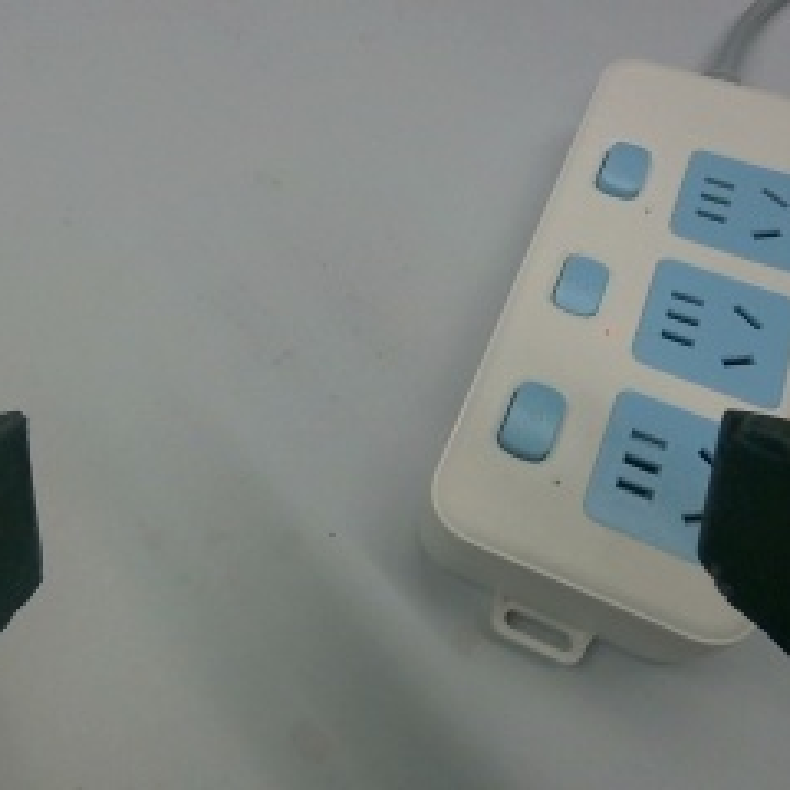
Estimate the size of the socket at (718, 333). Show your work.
True span ≈ 3.3 cm
Edges: (646, 310), (787, 355)
Span in pixels = √((787 − 646)² + (355 − 310)²) = 148 px
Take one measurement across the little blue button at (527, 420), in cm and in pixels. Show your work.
True span ≈ 1.1 cm
Edges: (509, 414), (559, 431)
Span in pixels = √((559 − 509)² + (431 − 414)²) = 53 px
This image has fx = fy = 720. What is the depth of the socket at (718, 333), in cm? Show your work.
Depth = focal length × true span ÷ span in pixels = 720 × 3.3 ÷ 148 = 16.1 cm
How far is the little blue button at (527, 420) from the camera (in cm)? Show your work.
Depth = focal length × true span ÷ span in pixels = 720 × 1.1 ÷ 53 = 14.9 cm
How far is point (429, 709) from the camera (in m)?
0.16
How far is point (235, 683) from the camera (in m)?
0.16
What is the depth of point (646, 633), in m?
0.15
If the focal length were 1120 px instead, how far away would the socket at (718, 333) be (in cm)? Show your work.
Depth = focal length × true span ÷ span in pixels = 1120 × 3.3 ÷ 148 = 25.0 cm
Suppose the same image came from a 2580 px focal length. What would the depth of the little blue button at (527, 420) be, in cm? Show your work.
Depth = focal length × true span ÷ span in pixels = 2580 × 1.1 ÷ 53 = 53.5 cm
